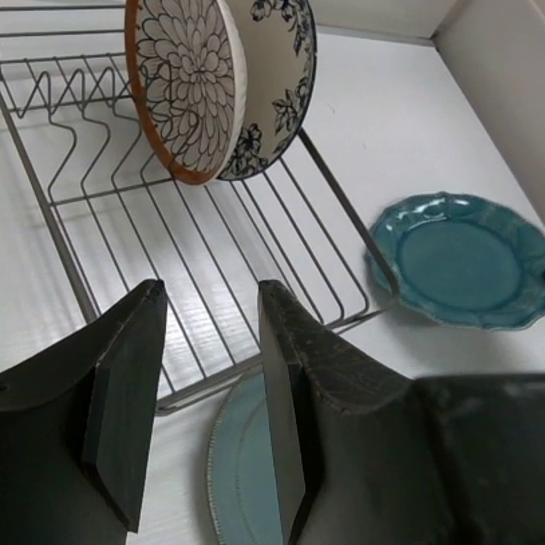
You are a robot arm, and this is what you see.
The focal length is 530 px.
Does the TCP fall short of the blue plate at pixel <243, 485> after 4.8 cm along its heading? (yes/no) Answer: no
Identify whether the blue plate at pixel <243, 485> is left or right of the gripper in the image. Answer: right
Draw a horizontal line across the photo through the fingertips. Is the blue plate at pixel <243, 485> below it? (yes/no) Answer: yes
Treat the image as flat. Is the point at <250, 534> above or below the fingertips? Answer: below
